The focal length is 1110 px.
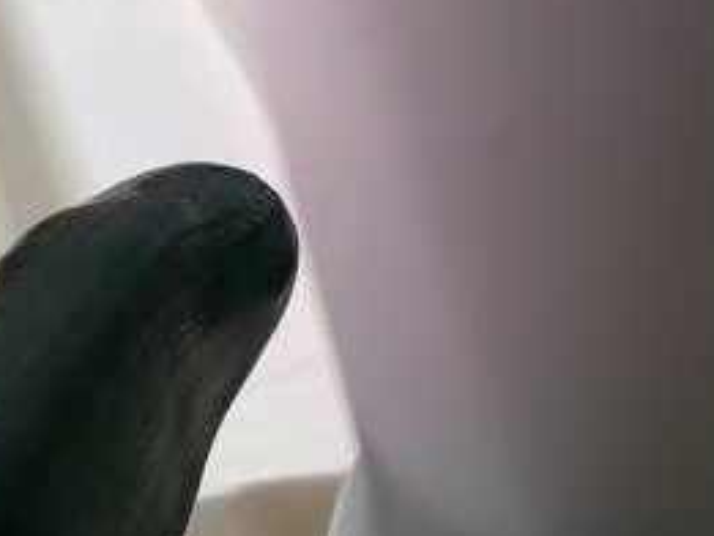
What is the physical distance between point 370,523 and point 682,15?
0.049 metres

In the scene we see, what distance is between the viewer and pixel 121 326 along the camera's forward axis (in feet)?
0.244

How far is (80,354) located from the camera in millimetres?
71

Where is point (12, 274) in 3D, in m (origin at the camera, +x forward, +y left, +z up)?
(0.076, 0.022, 0.000)

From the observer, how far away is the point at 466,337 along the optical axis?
6.2 centimetres

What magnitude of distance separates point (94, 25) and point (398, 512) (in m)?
0.200

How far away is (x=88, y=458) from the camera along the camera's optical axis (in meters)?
0.070

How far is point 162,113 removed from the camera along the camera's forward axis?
22.8cm

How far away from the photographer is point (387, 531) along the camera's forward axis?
8.2 cm

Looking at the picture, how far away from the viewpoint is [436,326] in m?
0.064

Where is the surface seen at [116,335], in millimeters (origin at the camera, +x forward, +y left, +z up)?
(74, 15, -4)

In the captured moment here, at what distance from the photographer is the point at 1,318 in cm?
7.2

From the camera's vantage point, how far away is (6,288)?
0.245ft

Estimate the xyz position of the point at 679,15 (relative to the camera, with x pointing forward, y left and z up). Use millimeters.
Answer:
(49, -15, 12)
